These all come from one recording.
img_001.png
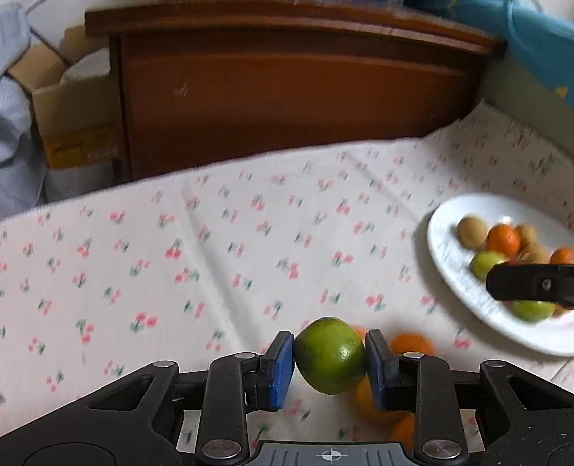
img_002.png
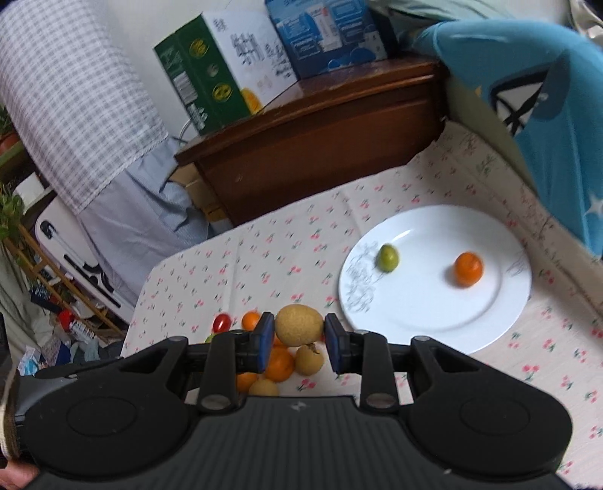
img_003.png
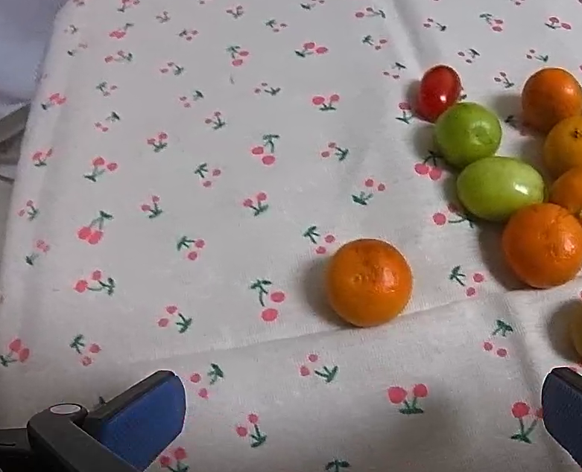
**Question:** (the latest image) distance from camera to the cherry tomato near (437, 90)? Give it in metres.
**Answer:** 0.250 meters from the camera.

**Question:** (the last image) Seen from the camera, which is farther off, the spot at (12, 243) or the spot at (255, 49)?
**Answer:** That would be the spot at (255, 49).

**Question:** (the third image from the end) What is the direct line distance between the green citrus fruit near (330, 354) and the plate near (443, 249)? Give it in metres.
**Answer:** Just about 0.194 meters.

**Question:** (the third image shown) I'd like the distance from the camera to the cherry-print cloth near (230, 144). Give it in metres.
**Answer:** 0.264 meters, roughly.

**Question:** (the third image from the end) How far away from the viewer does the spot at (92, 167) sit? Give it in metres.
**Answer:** The camera is 0.505 meters from the spot at (92, 167).

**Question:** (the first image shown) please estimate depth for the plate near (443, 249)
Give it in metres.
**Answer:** I'd say 0.288 meters.

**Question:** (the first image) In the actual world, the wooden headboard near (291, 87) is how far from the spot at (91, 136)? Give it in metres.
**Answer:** About 0.300 meters apart.

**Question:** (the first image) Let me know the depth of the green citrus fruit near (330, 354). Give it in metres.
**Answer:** 0.132 meters.

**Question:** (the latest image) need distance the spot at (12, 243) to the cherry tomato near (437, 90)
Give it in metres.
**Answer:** Roughly 0.216 meters.

